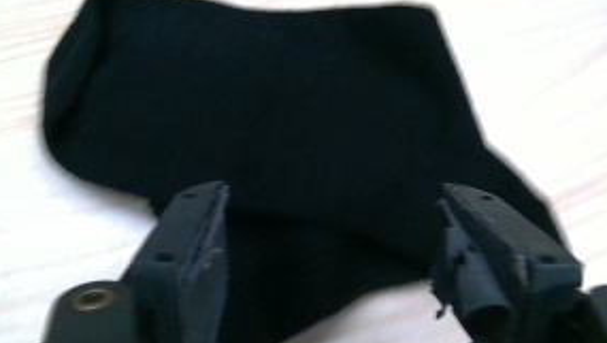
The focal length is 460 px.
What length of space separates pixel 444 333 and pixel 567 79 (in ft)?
0.345

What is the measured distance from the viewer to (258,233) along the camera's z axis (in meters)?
0.132

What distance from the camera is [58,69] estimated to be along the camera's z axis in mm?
157

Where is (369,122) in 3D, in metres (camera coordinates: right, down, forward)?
(0.022, -0.016, 0.155)

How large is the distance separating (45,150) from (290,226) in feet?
0.278

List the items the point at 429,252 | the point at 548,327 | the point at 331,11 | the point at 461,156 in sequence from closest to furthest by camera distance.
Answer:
the point at 548,327, the point at 429,252, the point at 461,156, the point at 331,11

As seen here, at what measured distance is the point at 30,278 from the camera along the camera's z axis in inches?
5.23

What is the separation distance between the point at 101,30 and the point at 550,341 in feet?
0.530

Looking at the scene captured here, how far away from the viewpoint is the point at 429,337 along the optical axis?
13.6cm

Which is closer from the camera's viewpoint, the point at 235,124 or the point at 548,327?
the point at 548,327

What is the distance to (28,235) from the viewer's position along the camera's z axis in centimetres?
13.7

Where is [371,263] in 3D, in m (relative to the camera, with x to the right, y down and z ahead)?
(0.020, 0.027, 0.133)

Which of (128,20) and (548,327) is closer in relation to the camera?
(548,327)

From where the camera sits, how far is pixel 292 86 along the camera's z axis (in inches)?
6.24

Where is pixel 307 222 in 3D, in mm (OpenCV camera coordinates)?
(1, 15, 133)

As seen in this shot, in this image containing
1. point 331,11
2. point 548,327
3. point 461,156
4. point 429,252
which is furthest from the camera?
point 331,11

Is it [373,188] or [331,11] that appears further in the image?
[331,11]

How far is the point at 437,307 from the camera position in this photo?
140 mm

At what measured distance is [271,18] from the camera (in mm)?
170

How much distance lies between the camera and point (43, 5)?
0.550ft

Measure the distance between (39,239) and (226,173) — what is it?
0.200 ft

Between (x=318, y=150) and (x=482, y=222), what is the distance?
71 mm

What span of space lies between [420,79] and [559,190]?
0.196ft
